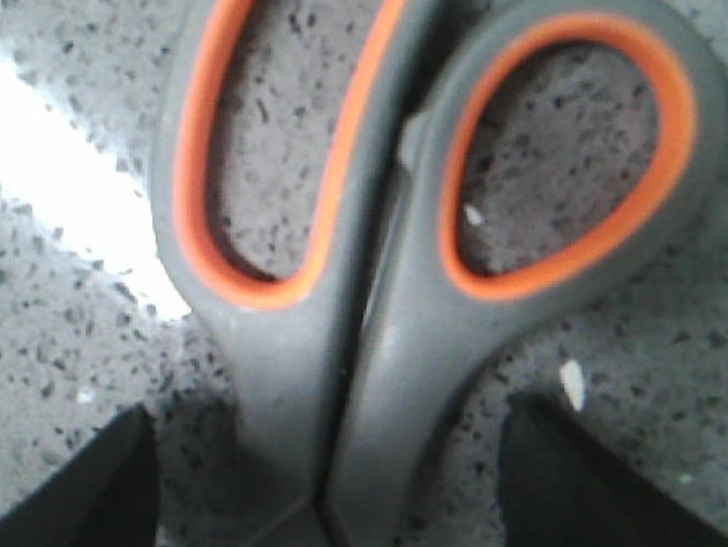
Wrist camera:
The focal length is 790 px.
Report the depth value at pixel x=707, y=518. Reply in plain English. Pixel x=707, y=518 sits 13 cm from the camera.
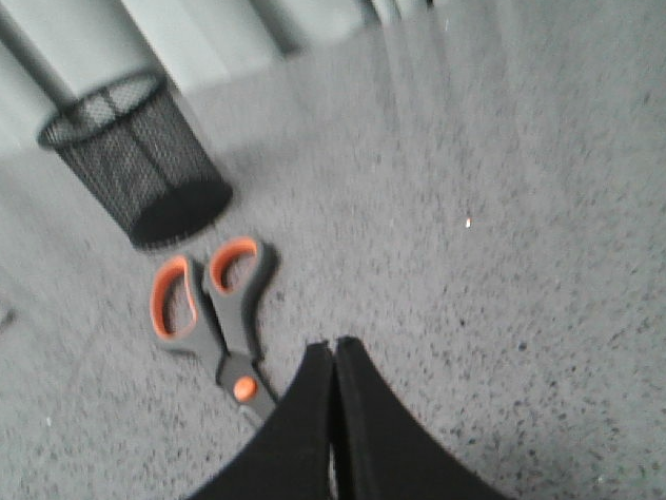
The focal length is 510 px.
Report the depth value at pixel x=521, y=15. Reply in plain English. Pixel x=521, y=15 sits 42 cm from the camera.
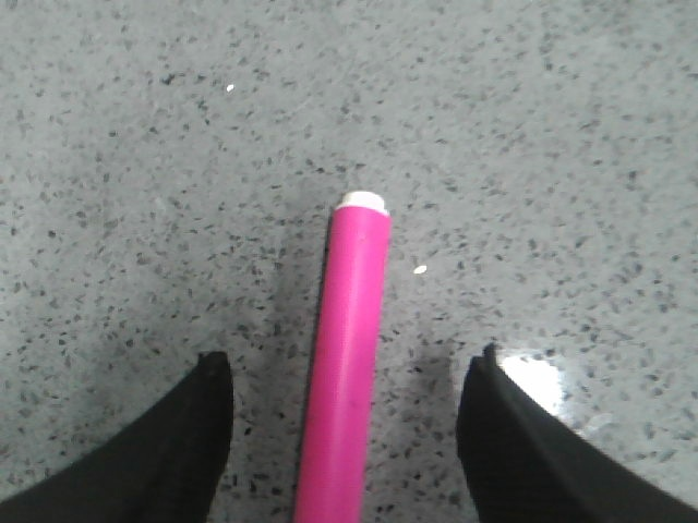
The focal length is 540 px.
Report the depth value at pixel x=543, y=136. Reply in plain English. Pixel x=543, y=136 sits 16 cm from the camera.
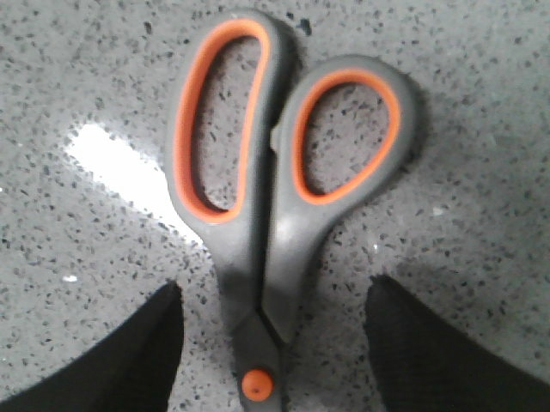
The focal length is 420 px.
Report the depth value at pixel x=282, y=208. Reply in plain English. Pixel x=282, y=208 sits 13 cm from the camera.
